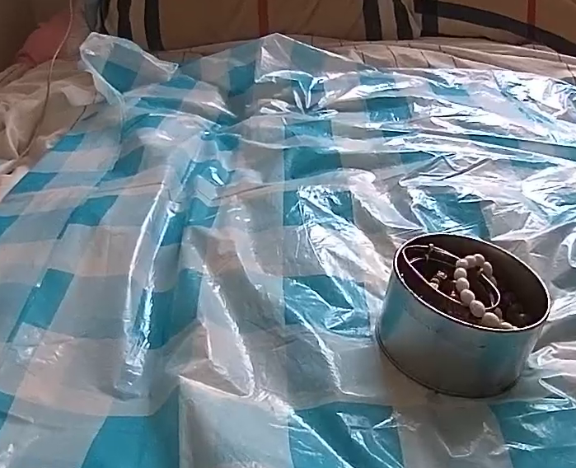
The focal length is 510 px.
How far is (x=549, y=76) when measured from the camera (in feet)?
2.63

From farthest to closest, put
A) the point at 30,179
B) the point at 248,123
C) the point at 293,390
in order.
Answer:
the point at 248,123 > the point at 30,179 > the point at 293,390

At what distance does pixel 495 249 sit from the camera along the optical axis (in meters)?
0.32

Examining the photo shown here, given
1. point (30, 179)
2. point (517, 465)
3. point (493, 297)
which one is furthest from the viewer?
point (30, 179)

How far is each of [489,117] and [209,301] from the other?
0.50 metres

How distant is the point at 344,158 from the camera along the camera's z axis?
1.638ft

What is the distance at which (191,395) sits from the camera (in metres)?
0.24

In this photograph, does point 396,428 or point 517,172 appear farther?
point 517,172

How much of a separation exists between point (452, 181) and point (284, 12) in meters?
0.64

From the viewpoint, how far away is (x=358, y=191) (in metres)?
0.44

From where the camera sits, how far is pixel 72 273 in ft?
1.14

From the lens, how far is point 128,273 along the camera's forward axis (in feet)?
1.15

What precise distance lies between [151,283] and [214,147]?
262 mm

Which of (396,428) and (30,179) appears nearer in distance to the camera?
(396,428)

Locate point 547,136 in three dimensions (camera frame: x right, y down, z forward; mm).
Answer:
(329, -138, 587)

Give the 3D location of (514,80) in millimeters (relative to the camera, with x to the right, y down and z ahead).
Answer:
(382, -278, 785)

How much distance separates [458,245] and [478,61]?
0.68 metres

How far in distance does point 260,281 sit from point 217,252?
0.05 m

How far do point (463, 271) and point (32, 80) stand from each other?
84.7 cm

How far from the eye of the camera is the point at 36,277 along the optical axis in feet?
1.09

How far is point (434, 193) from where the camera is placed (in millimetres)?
434

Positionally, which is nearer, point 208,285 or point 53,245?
point 208,285

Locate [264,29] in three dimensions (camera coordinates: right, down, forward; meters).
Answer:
(-0.044, -0.408, 0.948)
